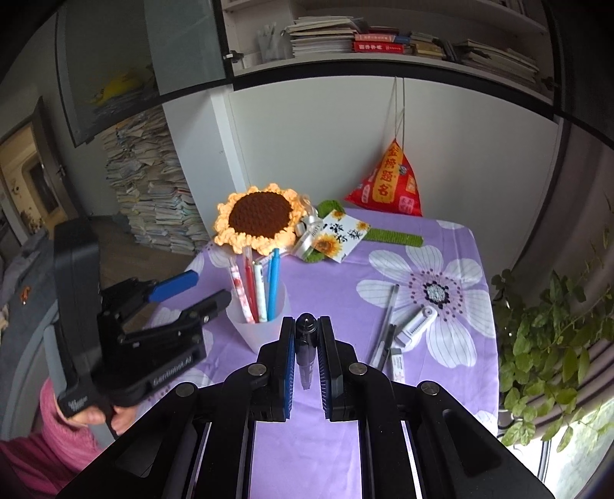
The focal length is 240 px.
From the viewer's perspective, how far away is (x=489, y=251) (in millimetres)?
683

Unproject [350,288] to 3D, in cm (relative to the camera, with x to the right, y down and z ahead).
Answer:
(7.4, 4.3, 38.0)

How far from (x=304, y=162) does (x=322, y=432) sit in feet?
2.312

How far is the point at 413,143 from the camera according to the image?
1.811 feet

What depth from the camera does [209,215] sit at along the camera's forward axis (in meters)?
0.915

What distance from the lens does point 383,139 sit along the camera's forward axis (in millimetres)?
576

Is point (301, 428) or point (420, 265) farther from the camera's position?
point (420, 265)

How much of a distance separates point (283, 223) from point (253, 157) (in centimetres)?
42.5

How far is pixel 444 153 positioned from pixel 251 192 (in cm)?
53.9

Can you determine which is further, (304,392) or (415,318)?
(415,318)

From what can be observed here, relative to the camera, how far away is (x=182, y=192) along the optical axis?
1005 mm

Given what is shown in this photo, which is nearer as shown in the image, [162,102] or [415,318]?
[415,318]

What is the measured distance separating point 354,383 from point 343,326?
267mm

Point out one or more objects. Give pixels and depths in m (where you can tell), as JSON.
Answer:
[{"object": "plant", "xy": [557, 338]}, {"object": "black pen", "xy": [306, 342], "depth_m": 0.115}, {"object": "cup", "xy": [261, 330], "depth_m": 0.251}]

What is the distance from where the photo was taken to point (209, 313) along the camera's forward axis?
180 millimetres

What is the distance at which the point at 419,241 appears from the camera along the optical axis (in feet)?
1.372

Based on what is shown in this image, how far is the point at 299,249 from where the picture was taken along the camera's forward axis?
0.410 m

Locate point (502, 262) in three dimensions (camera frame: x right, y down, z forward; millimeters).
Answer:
(770, -1, 687)
